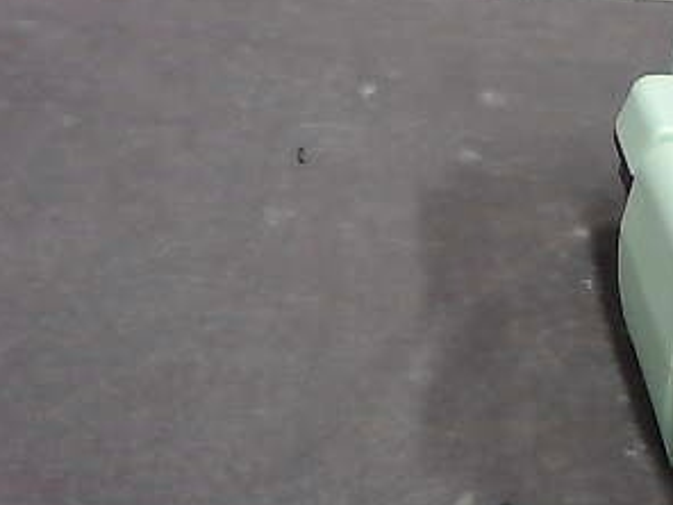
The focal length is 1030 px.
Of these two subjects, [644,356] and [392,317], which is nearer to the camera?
[644,356]

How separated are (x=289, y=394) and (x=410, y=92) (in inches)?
9.88

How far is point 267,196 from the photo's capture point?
16.94 inches

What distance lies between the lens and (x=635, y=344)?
1.071ft

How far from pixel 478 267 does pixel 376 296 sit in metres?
0.045

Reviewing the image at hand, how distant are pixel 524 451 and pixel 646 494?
38 mm

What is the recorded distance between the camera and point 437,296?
373 millimetres

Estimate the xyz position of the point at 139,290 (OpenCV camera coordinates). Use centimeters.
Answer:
(-6.7, 1.3, 37.0)

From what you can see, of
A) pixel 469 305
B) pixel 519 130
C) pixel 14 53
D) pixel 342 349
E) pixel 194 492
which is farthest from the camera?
pixel 14 53

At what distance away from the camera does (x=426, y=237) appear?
40.9 cm

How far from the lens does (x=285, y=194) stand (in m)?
0.433

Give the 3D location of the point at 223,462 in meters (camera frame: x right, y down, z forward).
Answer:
(-0.031, 0.060, 0.297)

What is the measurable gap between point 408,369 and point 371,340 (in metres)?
0.019

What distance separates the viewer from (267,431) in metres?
0.309

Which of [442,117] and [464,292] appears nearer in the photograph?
[464,292]

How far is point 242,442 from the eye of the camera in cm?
30.4

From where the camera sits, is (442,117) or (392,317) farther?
(442,117)

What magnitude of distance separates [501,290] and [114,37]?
0.293m

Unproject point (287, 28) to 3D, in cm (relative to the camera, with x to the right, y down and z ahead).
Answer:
(-2.7, -12.7, 60.3)

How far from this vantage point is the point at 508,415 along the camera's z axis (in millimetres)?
317

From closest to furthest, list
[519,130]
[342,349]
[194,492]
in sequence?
1. [194,492]
2. [342,349]
3. [519,130]

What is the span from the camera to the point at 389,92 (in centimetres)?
53.2

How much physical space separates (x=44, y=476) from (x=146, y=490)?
0.028 m
